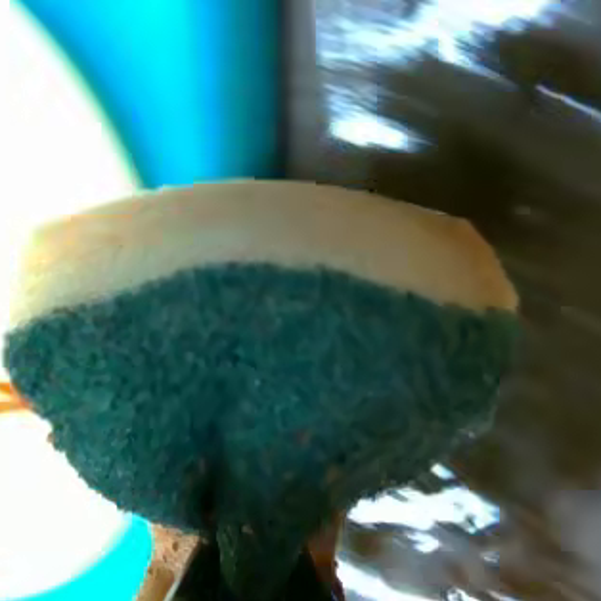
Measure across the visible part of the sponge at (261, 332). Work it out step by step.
Physical span: about 4.9 cm
Endpoints: (148, 193), (388, 488)
Span in the image = sqrt((388 - 148)^2 + (488 - 193)^2) = 380 px
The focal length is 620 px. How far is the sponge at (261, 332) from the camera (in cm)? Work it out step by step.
Depth = focal length * physical span / span in the image = 620 * 4.9 / 380 = 8.0 cm
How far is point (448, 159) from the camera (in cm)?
12.4
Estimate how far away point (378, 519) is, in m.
0.156
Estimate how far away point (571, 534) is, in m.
0.142
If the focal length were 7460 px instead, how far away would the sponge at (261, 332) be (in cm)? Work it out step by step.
Depth = focal length * physical span / span in the image = 7460 * 4.9 / 380 = 96.2 cm
